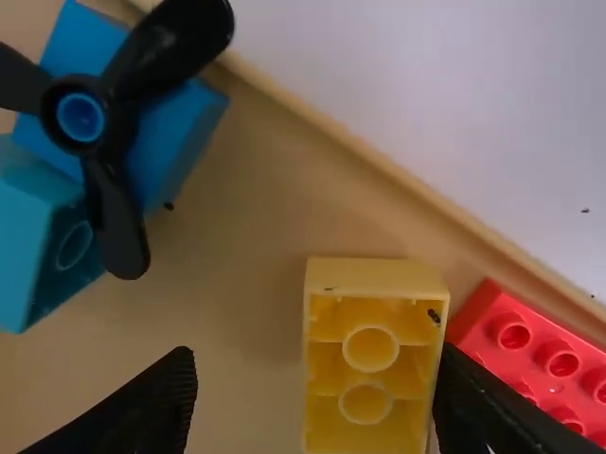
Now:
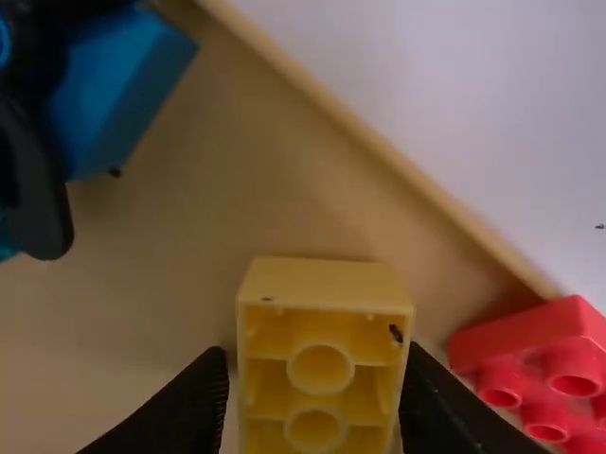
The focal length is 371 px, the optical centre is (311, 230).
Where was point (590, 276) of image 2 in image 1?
[585, 257]
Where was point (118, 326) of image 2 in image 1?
[177, 335]
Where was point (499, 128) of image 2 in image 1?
[485, 137]
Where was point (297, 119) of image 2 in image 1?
[314, 148]
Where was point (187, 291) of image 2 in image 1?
[233, 300]
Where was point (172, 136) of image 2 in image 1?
[213, 172]
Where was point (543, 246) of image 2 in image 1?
[538, 234]
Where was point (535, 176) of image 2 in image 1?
[522, 174]
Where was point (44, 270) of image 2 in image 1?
[115, 291]
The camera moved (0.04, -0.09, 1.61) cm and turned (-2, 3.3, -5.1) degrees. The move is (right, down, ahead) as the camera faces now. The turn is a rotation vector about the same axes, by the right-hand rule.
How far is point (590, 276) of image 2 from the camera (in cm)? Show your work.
In image 1: (585, 257)
Lens distortion: small
Corrected for the turn = (585, 257) rotated by (2, -3.3, 5.1) degrees = (550, 266)
Parallax in x = 550 - 590 = -40 px
Pixels from centre = 550 - 311 = 239 px
Depth = (focal length · move right - pixels from centre · move ahead) / parallax = (371 · 0.04 - 239 · 1.61) / (-40) = (14.84 - 384.79) / (-40) = -369.95 / (-40) = 9.2 cm
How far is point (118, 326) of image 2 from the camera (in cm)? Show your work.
In image 1: (177, 335)
Lens distortion: small
Corrected for the turn = (177, 335) rotated by (2, -3.3, 5.1) degrees = (145, 310)
Parallax in x = 145 - 118 = 27 px
Pixels from centre = 145 - 311 = -166 px
Depth = (focal length · move right - pixels from centre · move ahead) / parallax = (371 · 0.04 - (-166) · 1.61) / 27 = (14.84 - (-267.26)) / 27 = 282.1 / 27 = 10.4 cm
